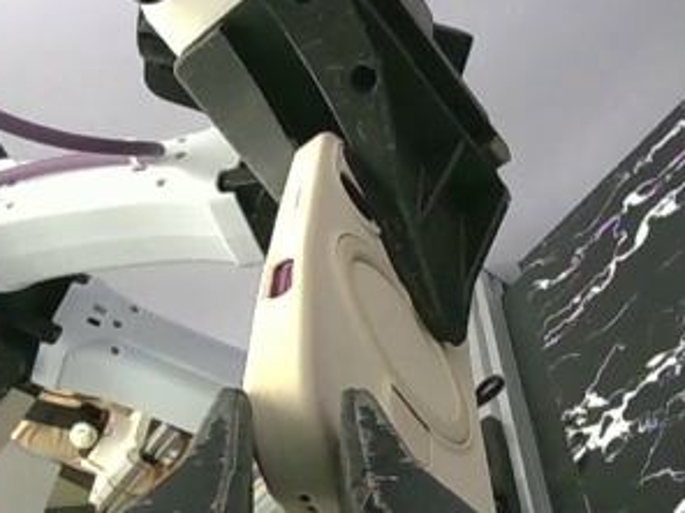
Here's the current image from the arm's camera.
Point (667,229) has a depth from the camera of 0.675 m.
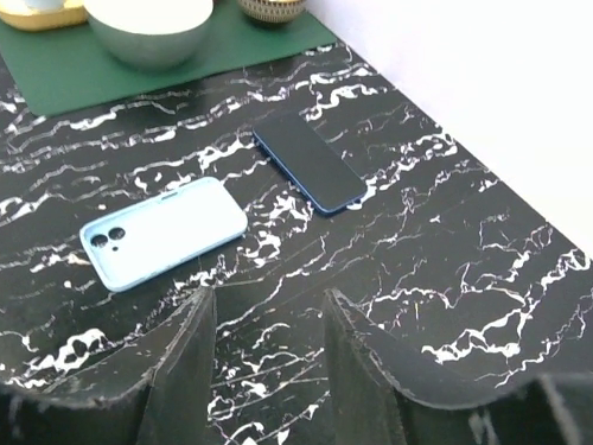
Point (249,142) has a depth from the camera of 0.553 m.
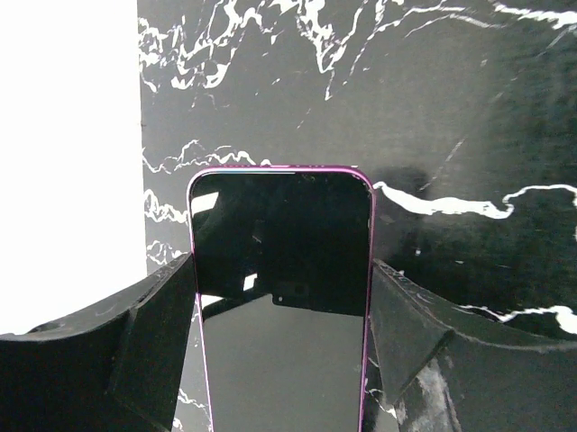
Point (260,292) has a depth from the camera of 0.139 m.
